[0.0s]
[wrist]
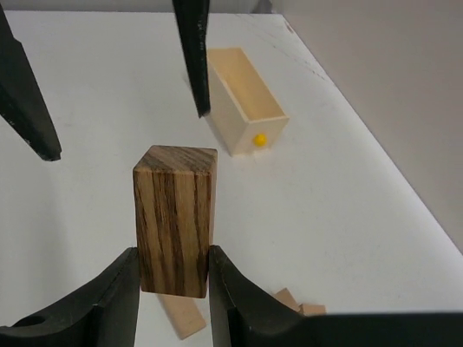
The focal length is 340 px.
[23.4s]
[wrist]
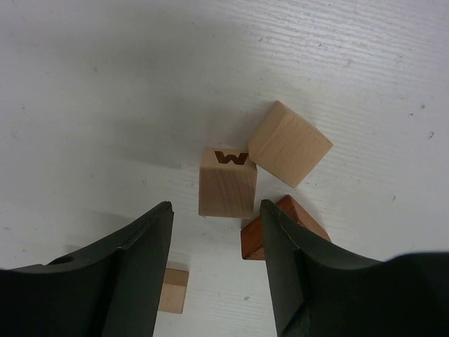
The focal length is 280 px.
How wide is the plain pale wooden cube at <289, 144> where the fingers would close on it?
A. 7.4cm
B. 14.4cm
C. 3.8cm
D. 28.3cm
C
